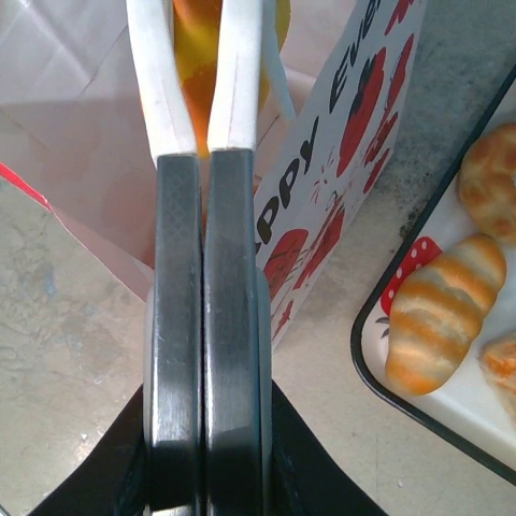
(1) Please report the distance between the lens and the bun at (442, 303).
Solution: Somewhere near 29.2 centimeters.
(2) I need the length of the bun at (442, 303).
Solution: close to 13.0 centimeters
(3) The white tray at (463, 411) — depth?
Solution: 30.1 centimeters from the camera.
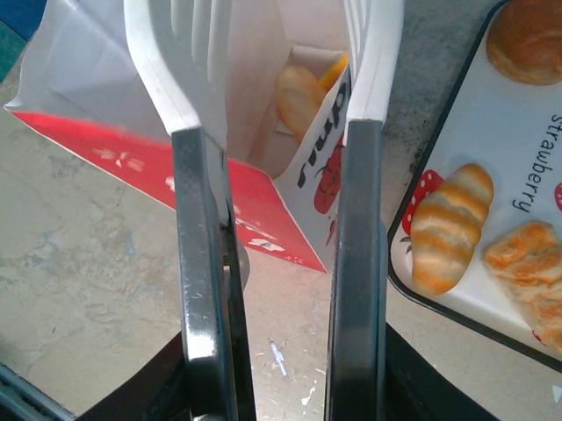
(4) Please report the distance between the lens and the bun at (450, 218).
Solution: Somewhere near 30.2 centimeters.
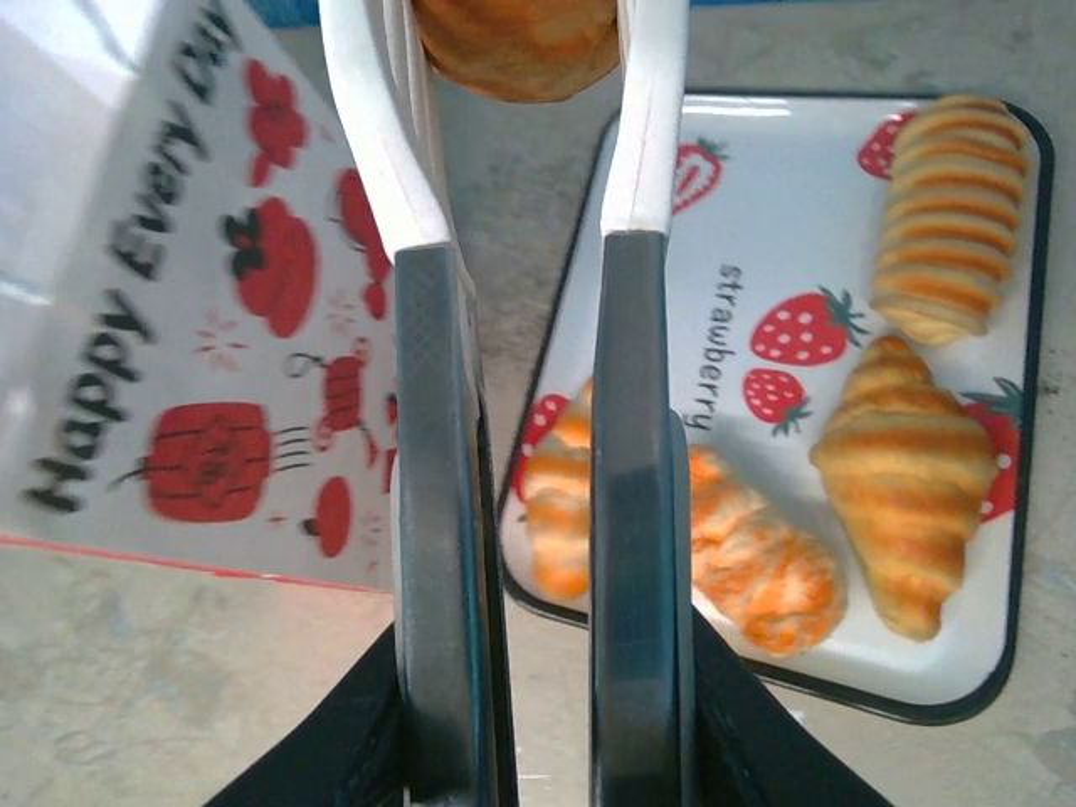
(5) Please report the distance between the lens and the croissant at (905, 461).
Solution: Somewhere near 30.7 centimeters.
